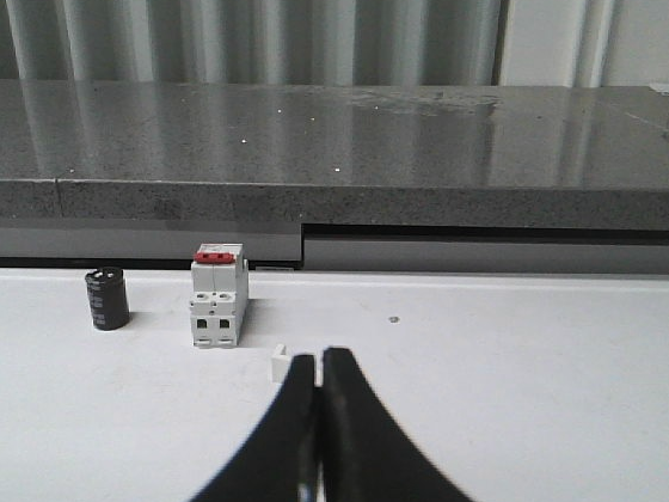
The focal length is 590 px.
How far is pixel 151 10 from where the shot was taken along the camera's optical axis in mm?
1007

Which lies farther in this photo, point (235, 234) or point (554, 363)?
point (235, 234)

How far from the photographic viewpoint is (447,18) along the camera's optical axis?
105.0 cm

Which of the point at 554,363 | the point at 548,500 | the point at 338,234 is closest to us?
the point at 548,500

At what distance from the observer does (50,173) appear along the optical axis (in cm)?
57.0

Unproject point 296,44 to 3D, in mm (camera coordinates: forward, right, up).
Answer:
(1058, -68, 373)

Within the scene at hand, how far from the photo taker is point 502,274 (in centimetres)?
59.6

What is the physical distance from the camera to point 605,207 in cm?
55.4

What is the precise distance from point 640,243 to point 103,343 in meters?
0.51

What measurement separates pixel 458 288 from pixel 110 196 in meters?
0.34

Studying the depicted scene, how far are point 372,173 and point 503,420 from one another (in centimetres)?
27.4

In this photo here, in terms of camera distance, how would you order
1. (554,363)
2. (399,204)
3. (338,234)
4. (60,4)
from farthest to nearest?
(60,4), (338,234), (399,204), (554,363)

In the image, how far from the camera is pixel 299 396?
0.307 ft

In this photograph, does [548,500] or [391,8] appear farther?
[391,8]

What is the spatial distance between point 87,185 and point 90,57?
0.62 metres

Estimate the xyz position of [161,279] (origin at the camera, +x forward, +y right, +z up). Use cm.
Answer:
(57.9, -17.1, -2.8)

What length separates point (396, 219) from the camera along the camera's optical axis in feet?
1.85

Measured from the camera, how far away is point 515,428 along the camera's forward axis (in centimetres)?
39.5

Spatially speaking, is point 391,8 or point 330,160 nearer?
point 330,160

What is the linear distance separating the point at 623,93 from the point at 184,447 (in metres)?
0.95

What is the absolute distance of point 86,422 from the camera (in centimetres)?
39.4

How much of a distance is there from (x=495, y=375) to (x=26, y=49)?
3.308 ft

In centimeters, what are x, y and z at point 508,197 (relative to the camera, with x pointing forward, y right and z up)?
(55.2, 16.2, 5.0)
